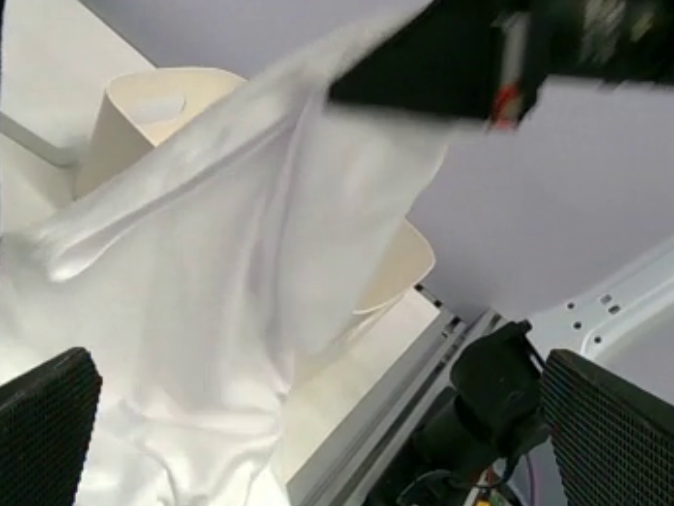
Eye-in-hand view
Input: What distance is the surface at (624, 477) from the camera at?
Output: 111 millimeters.
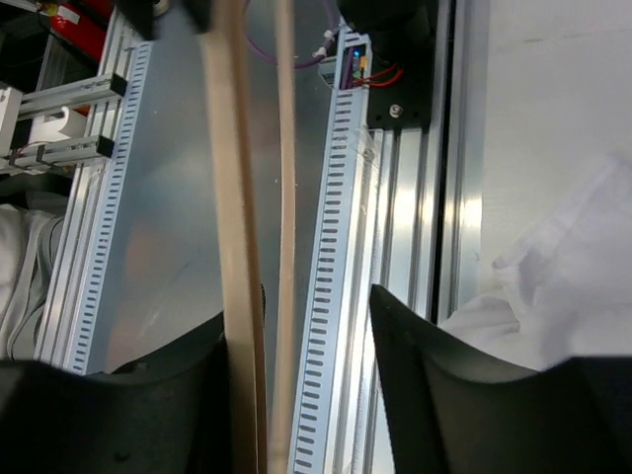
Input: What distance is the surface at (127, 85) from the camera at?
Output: 636 millimeters.
